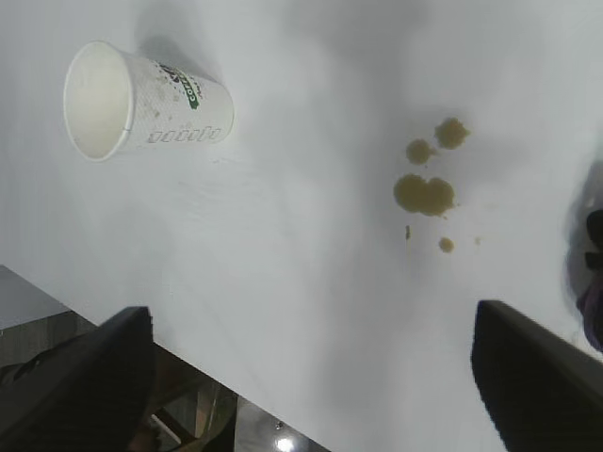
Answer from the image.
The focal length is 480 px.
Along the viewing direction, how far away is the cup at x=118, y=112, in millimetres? Approx. 328mm
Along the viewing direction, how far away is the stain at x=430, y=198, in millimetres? Approx. 327mm
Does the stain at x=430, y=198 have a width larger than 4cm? No
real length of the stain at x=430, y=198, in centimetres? Approx. 4cm
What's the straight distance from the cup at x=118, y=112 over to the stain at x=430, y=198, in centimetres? Approx. 22cm
